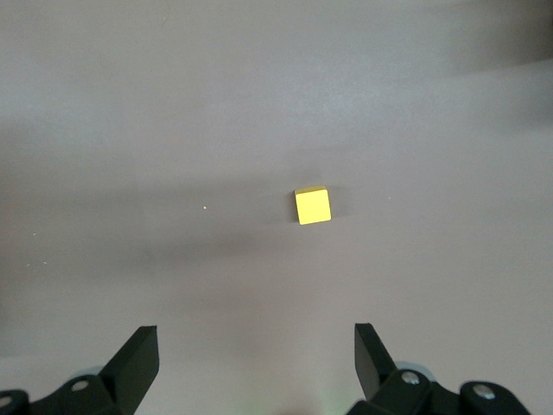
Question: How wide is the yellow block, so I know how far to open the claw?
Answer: That'd be about 1.9 in.

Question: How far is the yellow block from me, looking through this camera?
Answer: Around 20.5 in.

